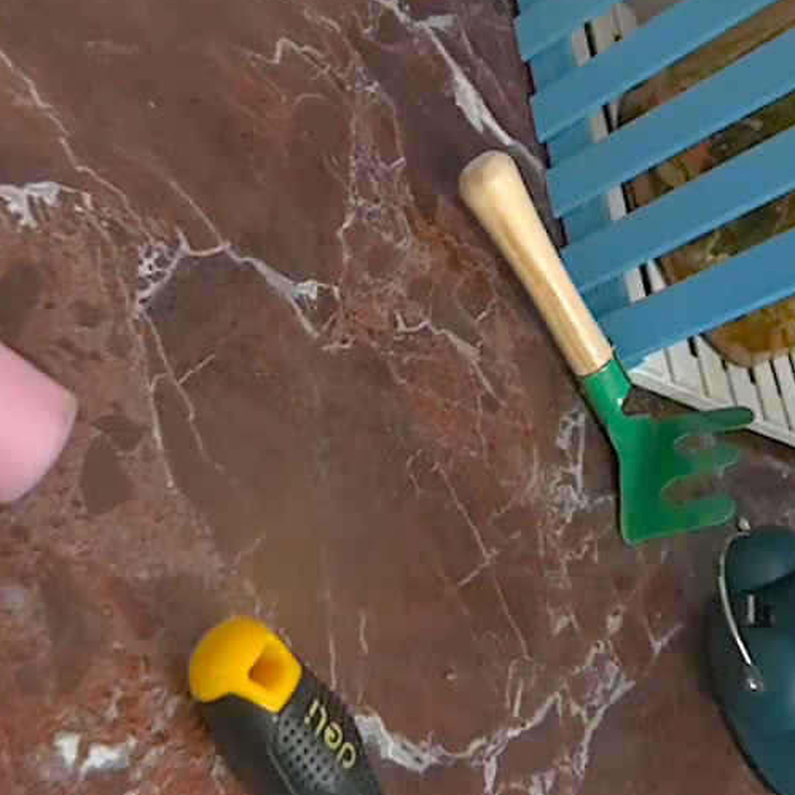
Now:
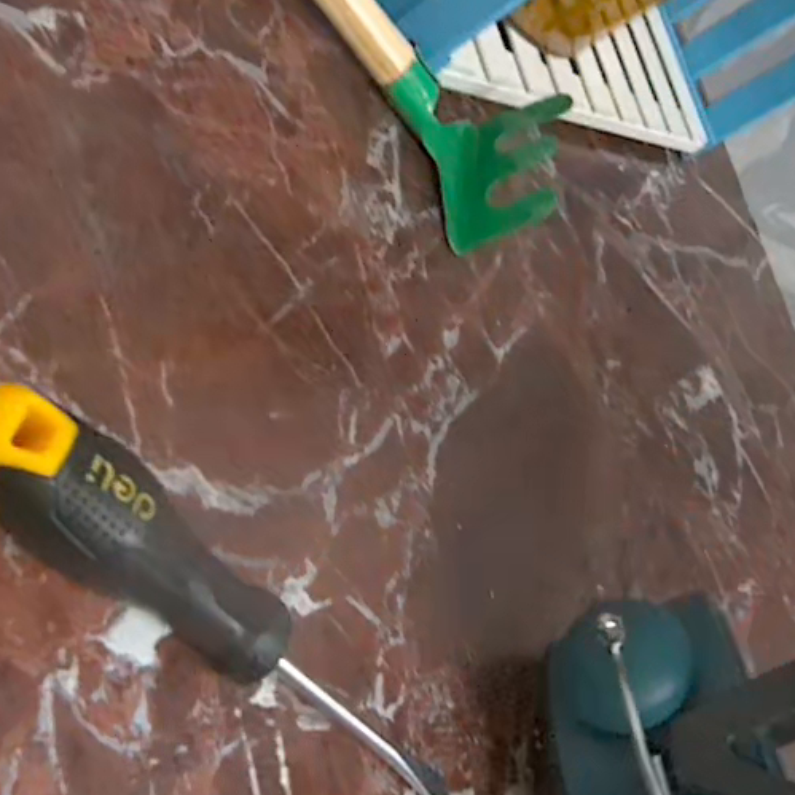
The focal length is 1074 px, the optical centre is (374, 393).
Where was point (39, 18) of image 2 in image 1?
[304, 288]
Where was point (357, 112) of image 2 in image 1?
[552, 396]
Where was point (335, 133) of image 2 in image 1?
[531, 413]
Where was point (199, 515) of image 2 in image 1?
[380, 765]
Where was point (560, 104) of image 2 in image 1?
[740, 414]
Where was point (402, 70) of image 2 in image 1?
[598, 364]
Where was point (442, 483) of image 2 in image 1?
[592, 769]
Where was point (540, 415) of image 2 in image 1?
[690, 715]
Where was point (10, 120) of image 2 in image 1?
[270, 375]
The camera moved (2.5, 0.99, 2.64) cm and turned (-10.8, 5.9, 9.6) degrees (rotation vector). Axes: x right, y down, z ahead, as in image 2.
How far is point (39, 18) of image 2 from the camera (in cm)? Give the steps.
Same point in image 1: (304, 288)
Lens distortion: small, but non-square pixels can throw off triangulation
Estimated depth ≈ 28.3 cm
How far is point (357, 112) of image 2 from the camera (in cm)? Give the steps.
Same point in image 1: (552, 396)
Lens distortion: small, but non-square pixels can throw off triangulation
Estimated depth ≈ 38.5 cm
